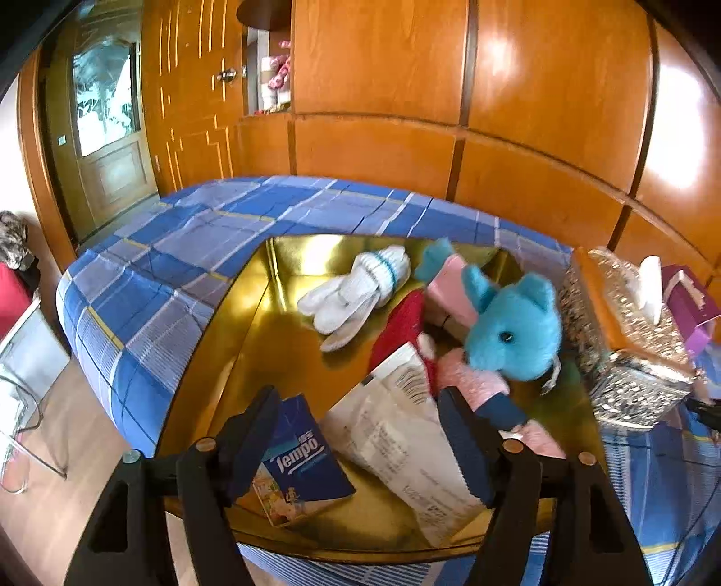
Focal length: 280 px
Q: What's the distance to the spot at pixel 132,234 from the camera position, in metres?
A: 0.432 m
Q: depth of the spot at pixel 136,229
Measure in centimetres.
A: 44.8 cm
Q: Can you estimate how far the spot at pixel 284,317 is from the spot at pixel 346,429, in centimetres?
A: 14.3 cm
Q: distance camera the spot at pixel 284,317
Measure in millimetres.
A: 272 mm
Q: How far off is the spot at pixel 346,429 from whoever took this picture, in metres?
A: 0.166 m
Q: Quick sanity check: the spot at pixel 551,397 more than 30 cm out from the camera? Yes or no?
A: No
